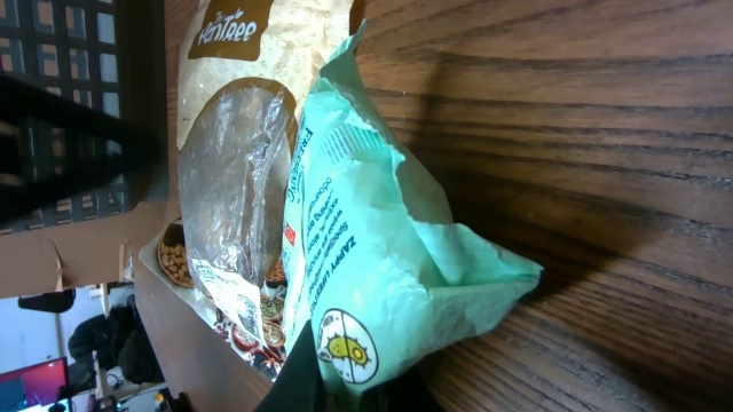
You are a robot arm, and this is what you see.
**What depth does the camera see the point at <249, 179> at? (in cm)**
approximately 16.7 centimetres

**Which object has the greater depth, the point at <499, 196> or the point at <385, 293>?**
the point at <499, 196>

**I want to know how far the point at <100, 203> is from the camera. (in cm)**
approximately 40.3 centimetres

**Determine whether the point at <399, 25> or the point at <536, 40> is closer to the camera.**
the point at <536, 40>

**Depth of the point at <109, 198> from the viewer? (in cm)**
approximately 40.5 centimetres

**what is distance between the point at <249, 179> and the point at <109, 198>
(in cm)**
approximately 32.9 centimetres

